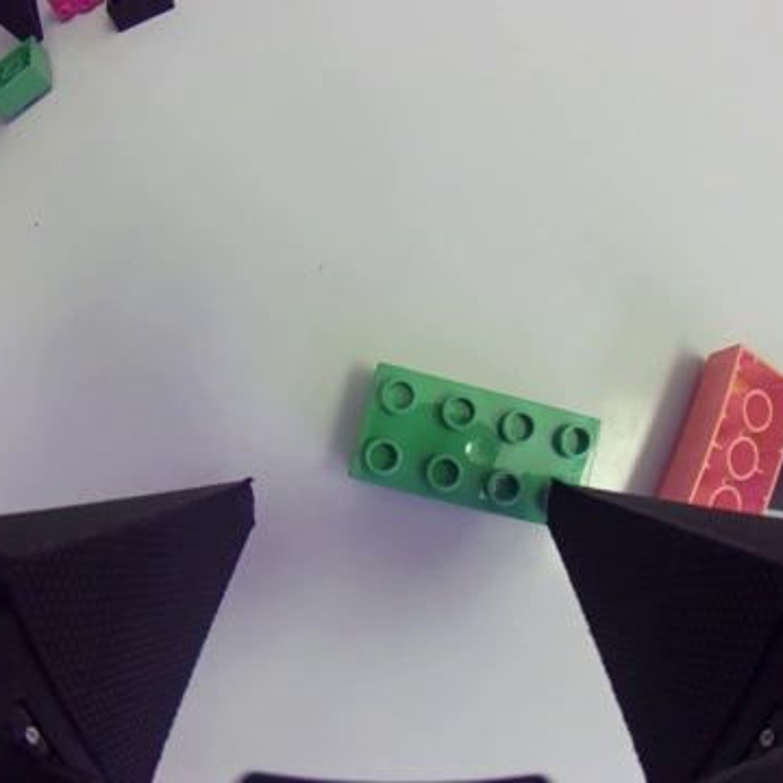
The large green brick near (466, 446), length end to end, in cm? 6.0 centimetres
